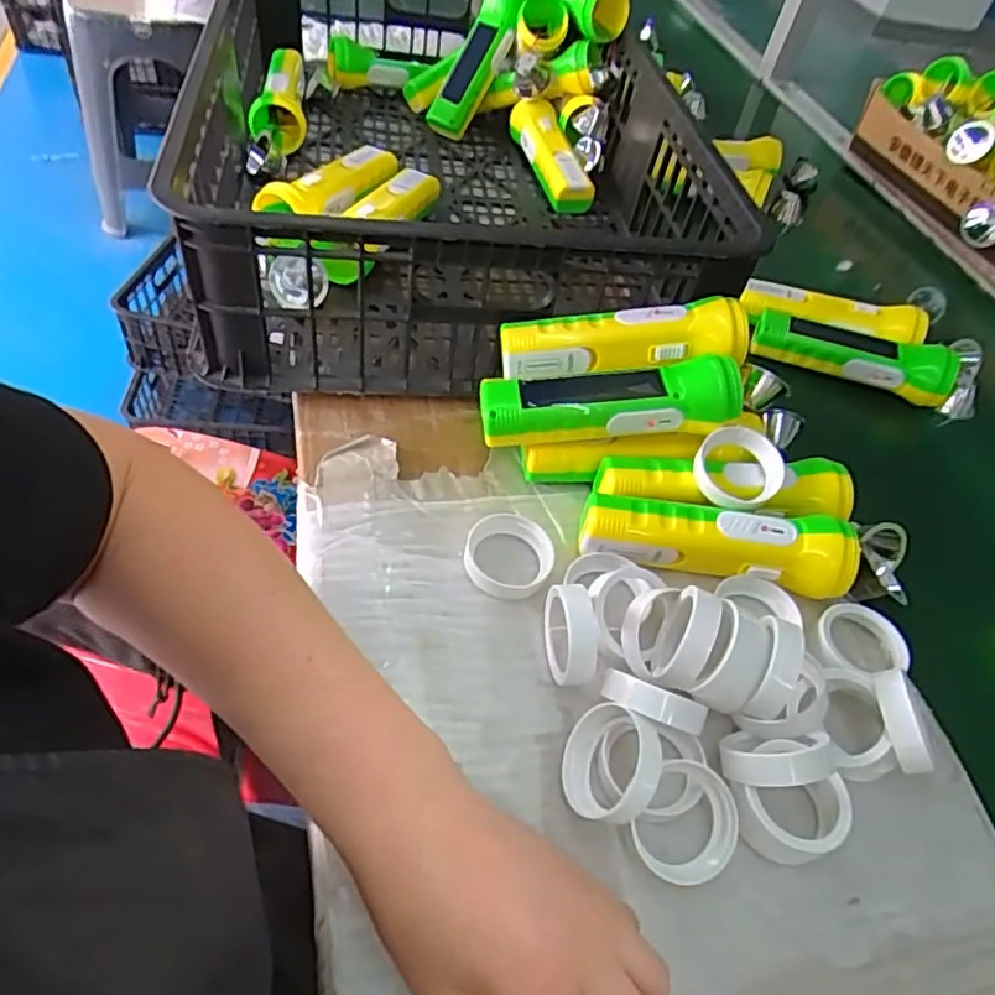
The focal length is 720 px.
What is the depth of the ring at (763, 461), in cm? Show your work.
Edges: (692, 468), (786, 468)
Actual span ≈ 5.9 cm
Apparent span = 786 - 692 = 94 px
Depth = focal length * actual span / apparent span = 720 * 5.9 / 94 = 45.2 cm
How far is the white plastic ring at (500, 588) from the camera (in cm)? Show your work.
Edges: (462, 557), (555, 557)
Actual span ≈ 5.5 cm
Apparent span = 555 - 462 = 93 px
Depth = focal length * actual span / apparent span = 720 * 5.5 / 93 = 42.6 cm
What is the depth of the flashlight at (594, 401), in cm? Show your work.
Edges: (481, 419), (743, 391)
Actual span ≈ 16.7 cm
Apparent span = sqrt((743 - 481)^2 + (419 - 391)^2) = 263 px
Depth = focal length * actual span / apparent span = 720 * 16.7 / 263 = 45.7 cm
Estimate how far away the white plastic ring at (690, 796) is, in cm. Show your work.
Edges: (684, 759), (684, 886)
Actual span ≈ 6.0 cm
Apparent span = 886 - 759 = 127 px
Depth = focal length * actual span / apparent span = 720 * 6.0 / 127 = 34.0 cm
